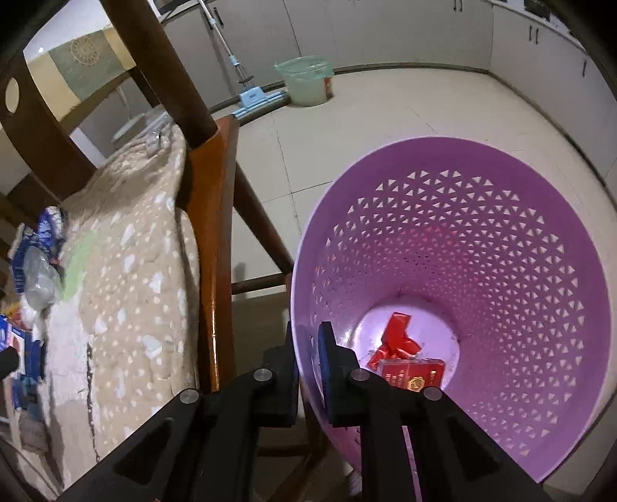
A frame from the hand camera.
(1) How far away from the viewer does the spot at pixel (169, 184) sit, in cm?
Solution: 13.3 cm
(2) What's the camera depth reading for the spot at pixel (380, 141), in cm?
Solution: 73.3 cm
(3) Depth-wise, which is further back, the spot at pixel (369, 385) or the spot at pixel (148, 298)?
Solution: the spot at pixel (148, 298)
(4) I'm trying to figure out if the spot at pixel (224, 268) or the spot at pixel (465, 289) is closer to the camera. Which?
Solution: the spot at pixel (224, 268)
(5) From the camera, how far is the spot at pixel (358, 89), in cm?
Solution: 93.8 cm
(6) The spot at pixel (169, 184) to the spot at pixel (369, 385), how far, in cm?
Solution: 15.8 cm
